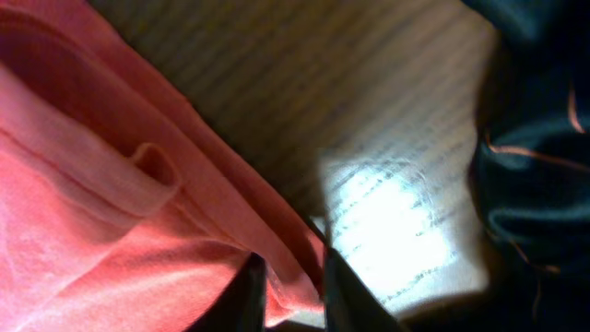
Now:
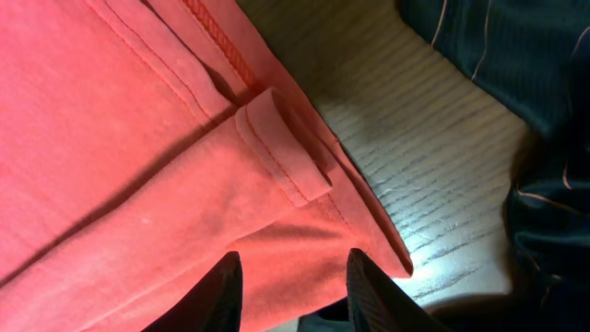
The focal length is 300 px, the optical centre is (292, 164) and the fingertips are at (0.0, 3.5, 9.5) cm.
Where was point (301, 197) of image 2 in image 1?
[123, 215]
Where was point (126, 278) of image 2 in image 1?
out of view
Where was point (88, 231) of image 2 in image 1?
out of view
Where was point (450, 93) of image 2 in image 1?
out of view
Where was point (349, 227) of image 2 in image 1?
[233, 240]
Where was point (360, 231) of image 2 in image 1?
[250, 246]
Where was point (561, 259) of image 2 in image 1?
[560, 242]
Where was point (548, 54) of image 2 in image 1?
out of view
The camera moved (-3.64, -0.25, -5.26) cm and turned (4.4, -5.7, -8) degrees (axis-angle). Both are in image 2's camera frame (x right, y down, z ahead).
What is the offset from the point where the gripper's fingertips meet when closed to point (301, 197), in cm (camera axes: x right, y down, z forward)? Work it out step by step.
Same point in image 1: (123, 215)
Lens distortion: small
Without the rotation = (123, 215) rotated by (-4.4, 5.7, 8) degrees = (152, 215)
Shift in x = 152 - 301 = -149 px
Pixels from centre = 152 - 292 = -140 px
Depth = (focal length * move right - pixels from centre * move ahead) / shift = (300 * (-3.64) - (-140) * (-5.26)) / (-149) = (-1092 - 736.4) / (-149) = -1828.4 / (-149) = 12.3 cm
Right of the camera = (x - centre x) * depth / focal length = (301 - 292) * 12.3 / 300 = 0.4 cm
Down from the camera = (y - centre y) * depth / focal length = (197 - 164) * 12.3 / 300 = 1.4 cm
Offset = (right, down, depth) - fingertips = (0.4, 1.4, 12.3) - (0.0, 3.5, 9.5) = (0.4, -2.1, 2.8) cm
Between the fingers? no
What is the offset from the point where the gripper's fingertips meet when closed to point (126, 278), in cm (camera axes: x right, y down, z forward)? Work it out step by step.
Same point in image 1: out of view, so can't triangulate
Estimated depth: about 16.9 cm
Right of the camera = (x - centre x) * depth / focal length = (126 - 292) * 16.9 / 300 = -9.4 cm
Down from the camera = (y - centre y) * depth / focal length = (278 - 164) * 16.9 / 300 = 6.4 cm
Offset = (right, down, depth) - fingertips = (-9.4, 6.4, 16.9) - (0.0, 3.5, 9.5) = (-9.4, 2.9, 7.4) cm
Between the fingers? no
